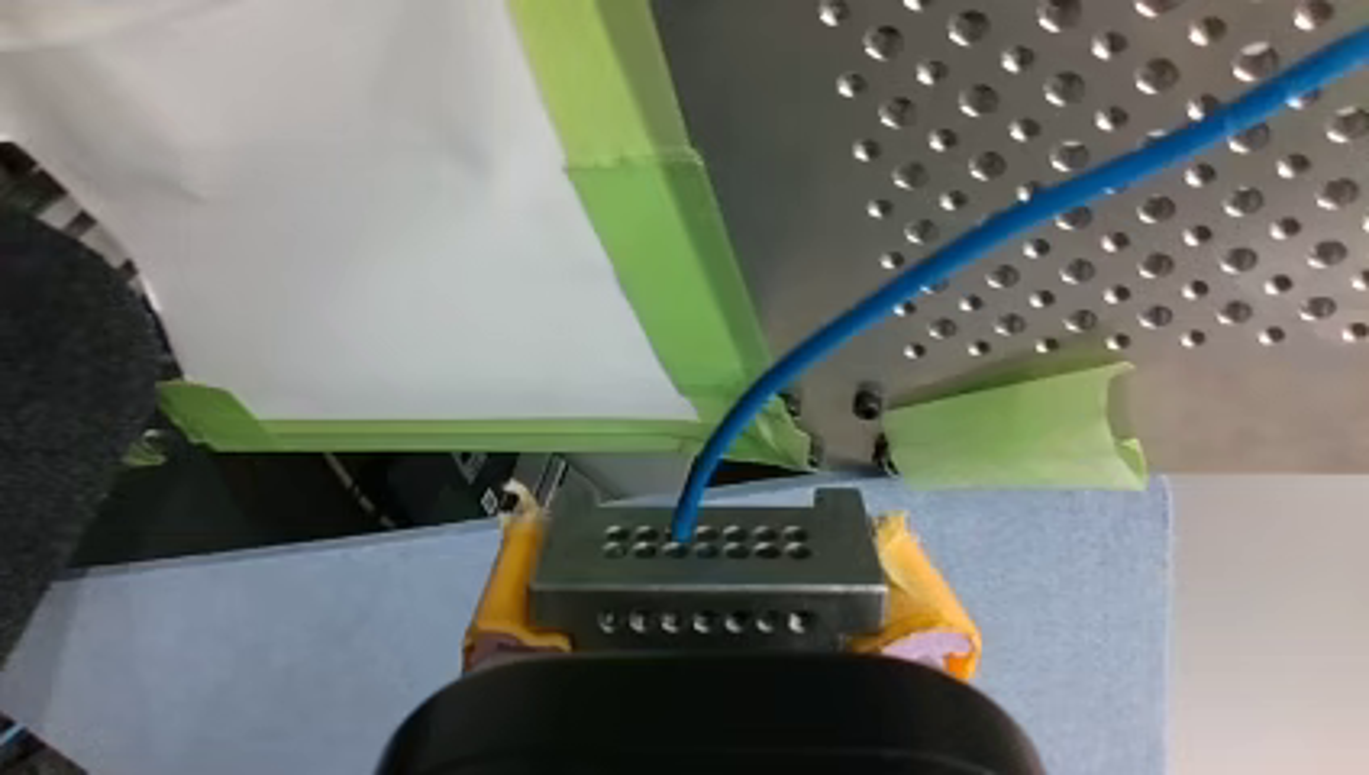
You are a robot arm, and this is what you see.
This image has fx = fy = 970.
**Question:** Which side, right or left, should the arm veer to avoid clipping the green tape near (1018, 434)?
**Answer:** Left

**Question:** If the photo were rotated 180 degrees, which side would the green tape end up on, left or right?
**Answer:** Left

